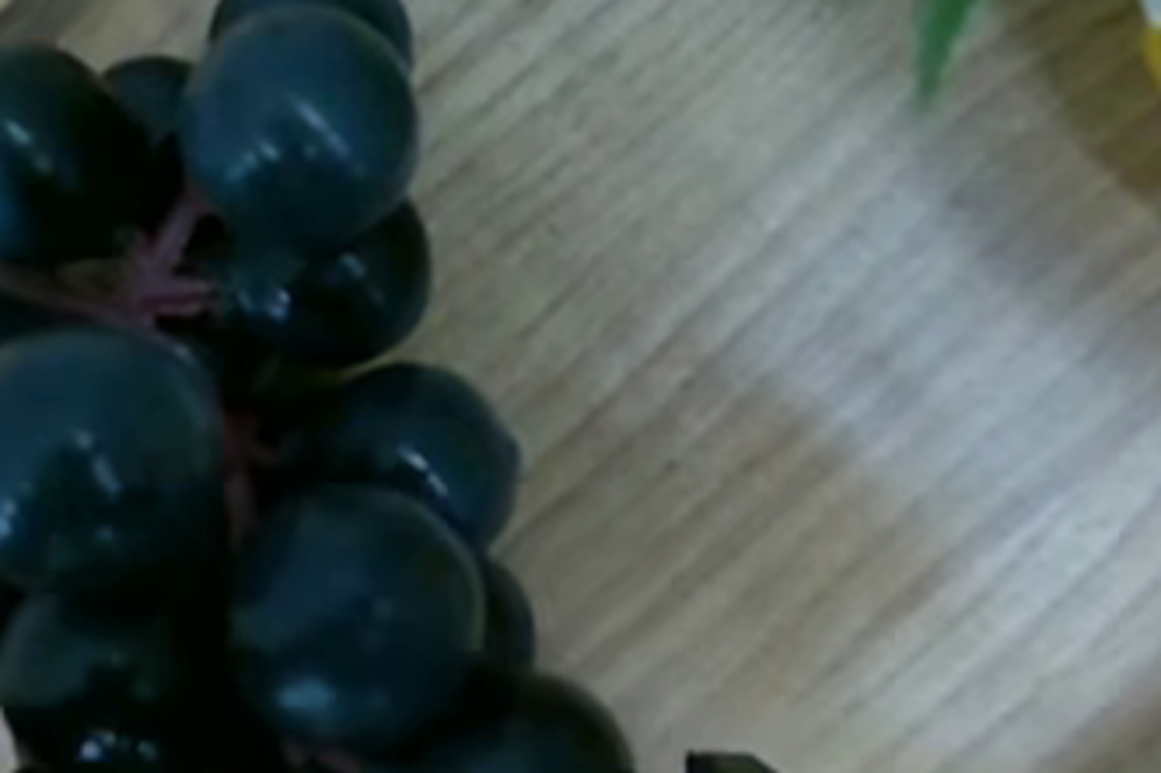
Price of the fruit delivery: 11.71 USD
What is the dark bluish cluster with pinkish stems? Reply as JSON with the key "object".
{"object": "bunch of grapes"}

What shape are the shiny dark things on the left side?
They are round, almost like little balls.

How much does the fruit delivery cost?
The fruit delivery costs 11.71 USD.

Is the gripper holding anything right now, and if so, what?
Nothing that can be seen

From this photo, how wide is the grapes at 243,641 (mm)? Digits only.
21

